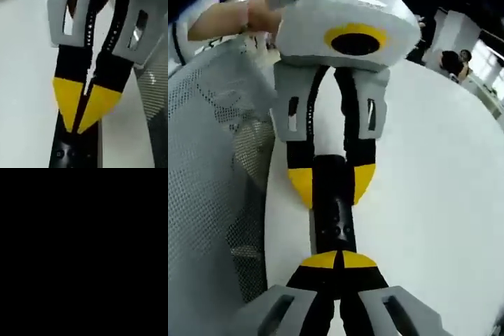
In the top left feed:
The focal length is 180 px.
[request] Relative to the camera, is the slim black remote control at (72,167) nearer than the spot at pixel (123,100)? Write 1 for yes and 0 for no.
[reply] 1
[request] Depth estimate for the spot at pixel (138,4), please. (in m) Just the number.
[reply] 0.105
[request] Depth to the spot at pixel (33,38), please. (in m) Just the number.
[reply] 0.295
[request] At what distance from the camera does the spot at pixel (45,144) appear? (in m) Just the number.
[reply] 0.148
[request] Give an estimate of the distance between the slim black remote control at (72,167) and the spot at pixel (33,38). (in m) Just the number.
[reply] 0.236
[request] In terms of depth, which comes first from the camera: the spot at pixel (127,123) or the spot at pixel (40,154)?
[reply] spot at pixel (40,154)
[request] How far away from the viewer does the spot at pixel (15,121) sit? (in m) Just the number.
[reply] 0.163
